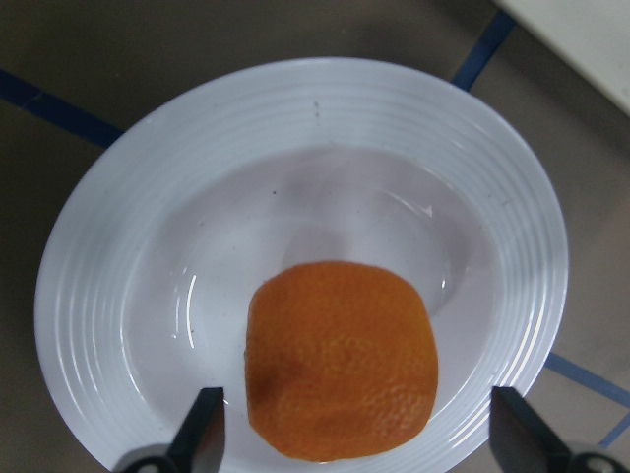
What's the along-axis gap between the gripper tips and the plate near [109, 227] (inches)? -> Estimated 0.6 inches.
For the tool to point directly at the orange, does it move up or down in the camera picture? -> Shift up.
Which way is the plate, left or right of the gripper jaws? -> left
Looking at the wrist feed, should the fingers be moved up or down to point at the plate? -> Up, in its own frame.
